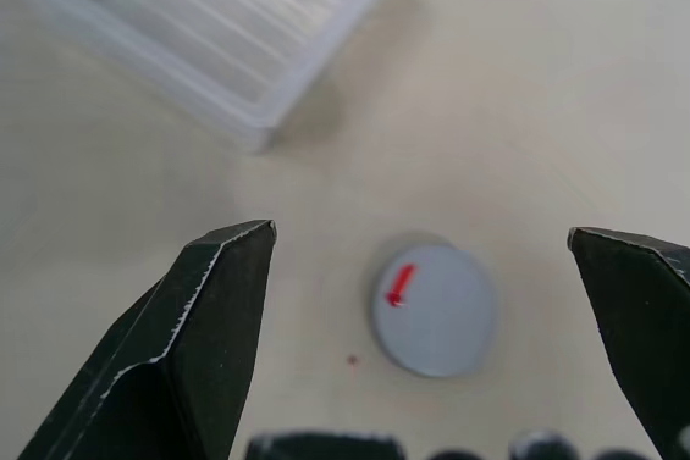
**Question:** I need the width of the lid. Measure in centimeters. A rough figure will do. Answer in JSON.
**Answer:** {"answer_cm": 5}

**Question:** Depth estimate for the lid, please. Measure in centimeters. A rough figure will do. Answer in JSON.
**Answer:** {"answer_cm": 17}

